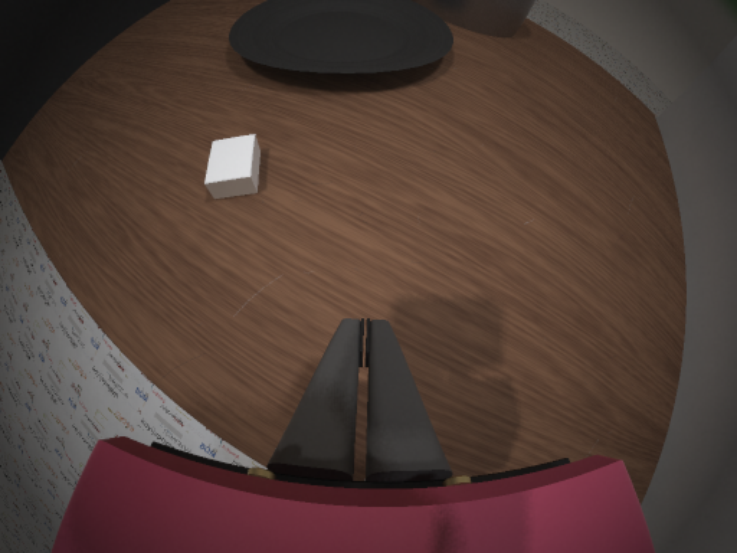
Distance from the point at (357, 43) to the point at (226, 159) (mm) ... 193 millimeters
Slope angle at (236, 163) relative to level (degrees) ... 0 deg
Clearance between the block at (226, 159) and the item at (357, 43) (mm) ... 70 millimeters
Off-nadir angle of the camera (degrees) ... 17 deg
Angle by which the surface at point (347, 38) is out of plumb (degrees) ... 90 deg
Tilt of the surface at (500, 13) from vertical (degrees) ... 3 deg
